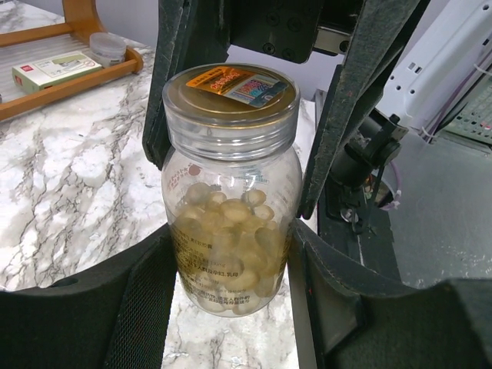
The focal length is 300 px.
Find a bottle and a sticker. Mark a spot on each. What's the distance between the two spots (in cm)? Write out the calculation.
Bottle: pixel (233, 174), depth ≈ 9.2 cm
Sticker: pixel (248, 88), depth ≈ 8.8 cm
Gap in the image plane ≈ 2.6 cm
Depth gap = 9.2 - 8.8 = 0.4 cm
Distance = √(gap in the image plane² + depth gap²) = √(2.6² + 0.4²) = 2.6 cm
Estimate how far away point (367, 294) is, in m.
0.06
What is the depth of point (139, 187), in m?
0.40
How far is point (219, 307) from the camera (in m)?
0.12
